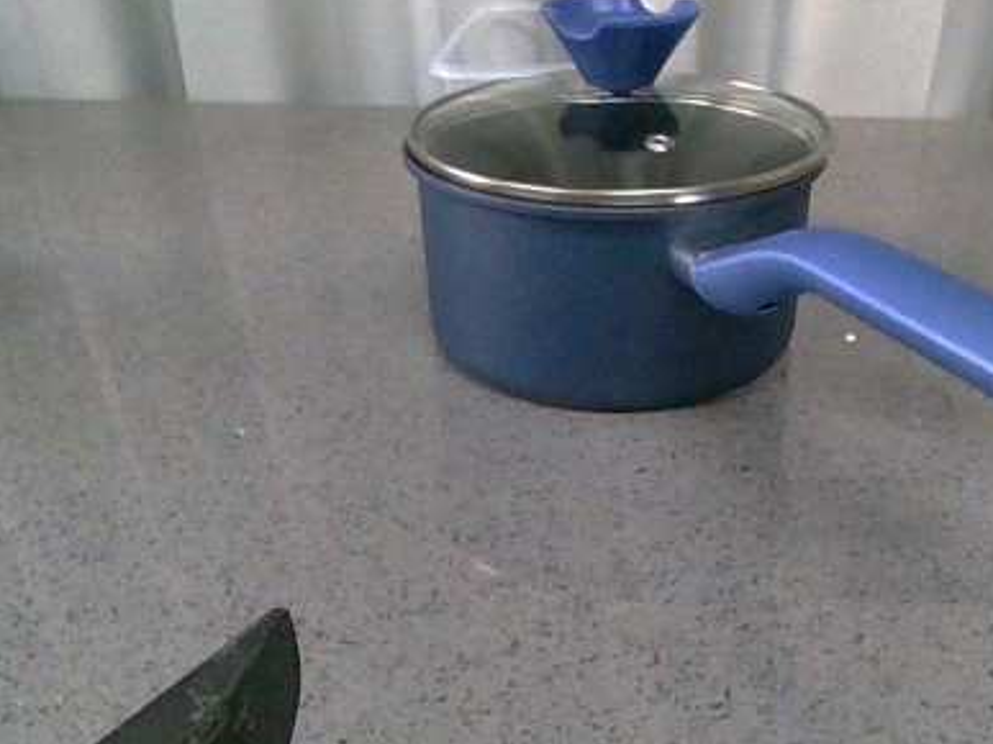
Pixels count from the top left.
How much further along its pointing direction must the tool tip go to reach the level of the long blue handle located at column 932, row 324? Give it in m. ~0.150 m
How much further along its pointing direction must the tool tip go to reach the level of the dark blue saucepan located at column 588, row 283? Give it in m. ~0.259 m
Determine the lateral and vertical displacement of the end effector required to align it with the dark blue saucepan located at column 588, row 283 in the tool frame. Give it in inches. left 0.7 in, then down 2.8 in
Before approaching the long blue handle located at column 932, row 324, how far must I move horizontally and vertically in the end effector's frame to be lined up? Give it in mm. right 69 mm, then down 37 mm
